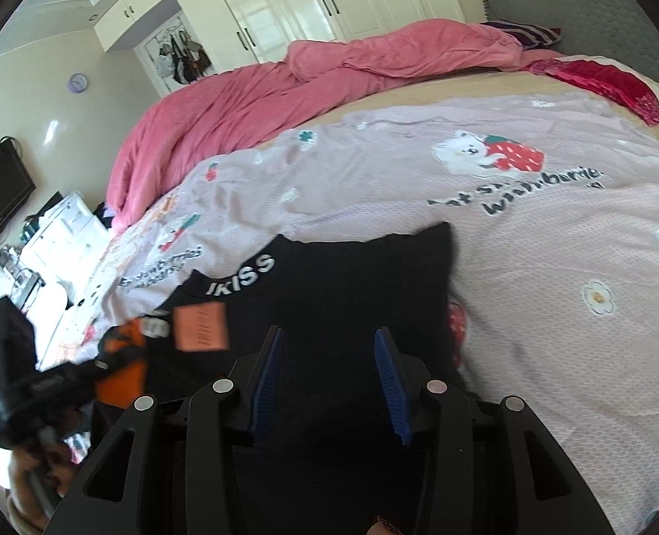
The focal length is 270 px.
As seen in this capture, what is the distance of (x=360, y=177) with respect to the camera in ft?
1.22

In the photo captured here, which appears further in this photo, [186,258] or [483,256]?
[186,258]

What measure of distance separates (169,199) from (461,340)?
937mm

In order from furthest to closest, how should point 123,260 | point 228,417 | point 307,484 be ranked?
point 123,260 → point 307,484 → point 228,417

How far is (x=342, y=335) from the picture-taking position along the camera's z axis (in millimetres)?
196

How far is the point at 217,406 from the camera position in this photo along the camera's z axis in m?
0.06

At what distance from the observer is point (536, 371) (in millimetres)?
126

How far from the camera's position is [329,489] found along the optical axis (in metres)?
0.12

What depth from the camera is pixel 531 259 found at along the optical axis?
0.18 metres

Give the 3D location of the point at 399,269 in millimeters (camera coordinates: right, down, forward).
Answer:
(57, 2, 216)

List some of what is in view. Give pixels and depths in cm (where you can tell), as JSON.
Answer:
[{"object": "orange label", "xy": [199, 328]}, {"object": "pink duvet", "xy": [287, 92], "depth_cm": 82.9}, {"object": "pink strawberry-and-bear print sheet", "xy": [530, 251], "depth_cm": 18.6}, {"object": "orange cuff", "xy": [126, 381]}]

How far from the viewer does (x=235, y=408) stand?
0.221 ft

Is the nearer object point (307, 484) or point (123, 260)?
point (307, 484)

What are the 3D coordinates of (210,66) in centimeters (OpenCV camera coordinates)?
(-132.2, -221.9, 217.5)

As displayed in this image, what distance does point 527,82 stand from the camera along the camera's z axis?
0.53 meters

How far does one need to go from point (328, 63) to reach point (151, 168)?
0.74 meters

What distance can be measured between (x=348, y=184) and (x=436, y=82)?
710mm

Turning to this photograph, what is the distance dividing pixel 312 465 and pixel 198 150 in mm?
1011
